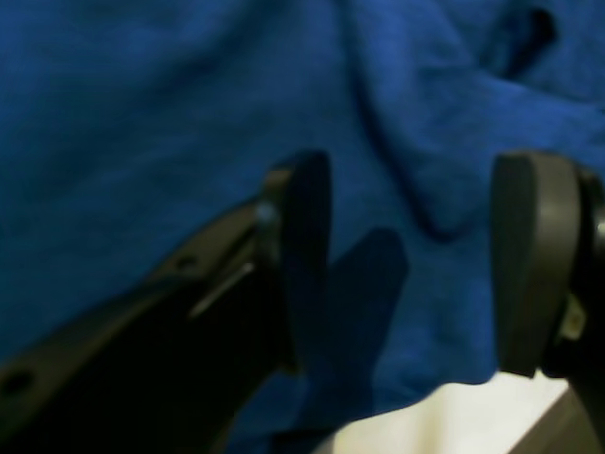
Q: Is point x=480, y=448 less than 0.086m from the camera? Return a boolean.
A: false
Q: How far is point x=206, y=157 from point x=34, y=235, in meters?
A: Roughly 0.045m.
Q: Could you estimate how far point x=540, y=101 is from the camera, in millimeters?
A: Somewhere near 195mm.
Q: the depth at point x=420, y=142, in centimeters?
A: It's roughly 17.2cm from the lens.
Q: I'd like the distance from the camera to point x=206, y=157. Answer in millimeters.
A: Somewhere near 158mm.
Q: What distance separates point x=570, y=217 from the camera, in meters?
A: About 0.078m.
